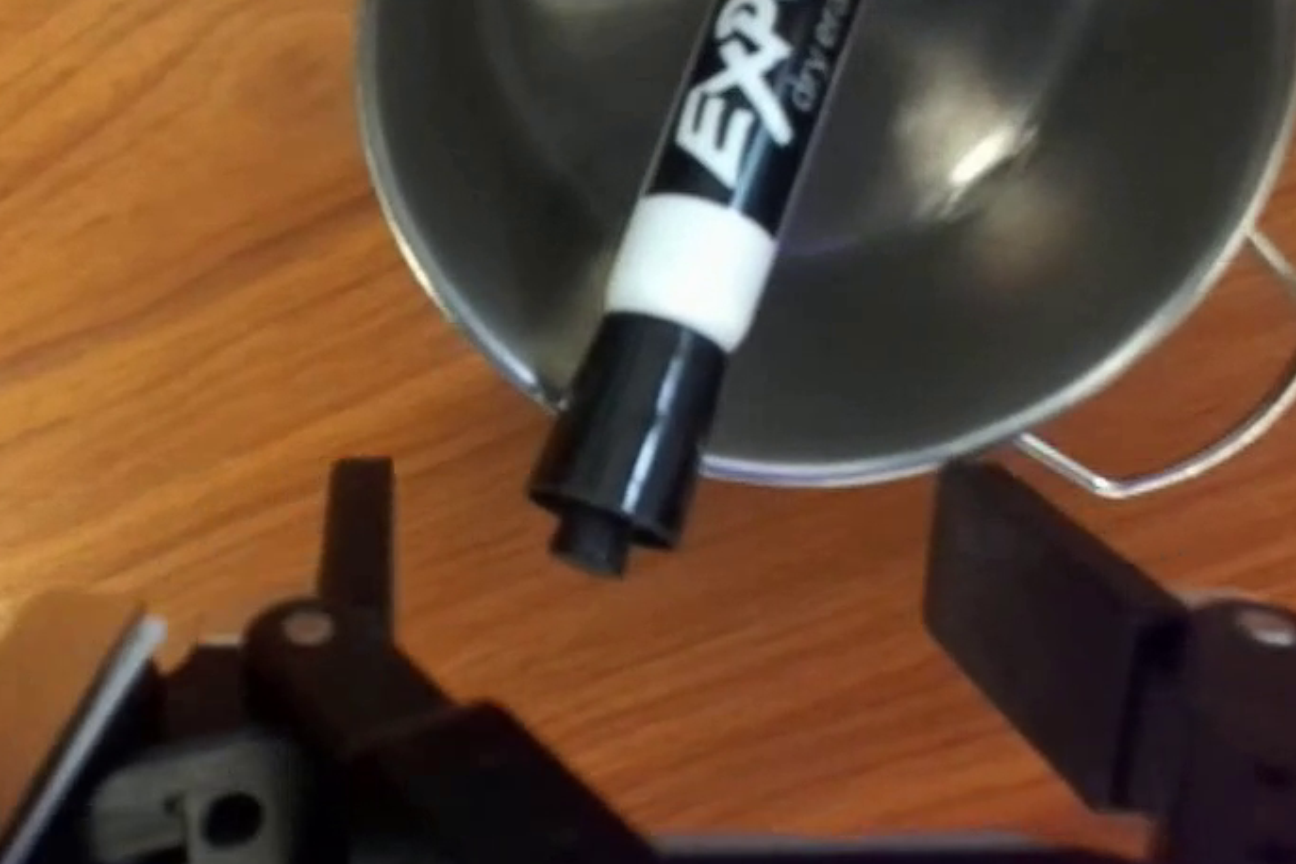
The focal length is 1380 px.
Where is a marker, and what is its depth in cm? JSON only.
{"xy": [761, 68], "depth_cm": 16.0}
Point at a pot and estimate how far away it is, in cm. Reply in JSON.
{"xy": [1119, 87], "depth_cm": 18.5}
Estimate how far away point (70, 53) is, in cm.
23.8
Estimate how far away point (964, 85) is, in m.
0.207
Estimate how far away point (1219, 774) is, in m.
0.095
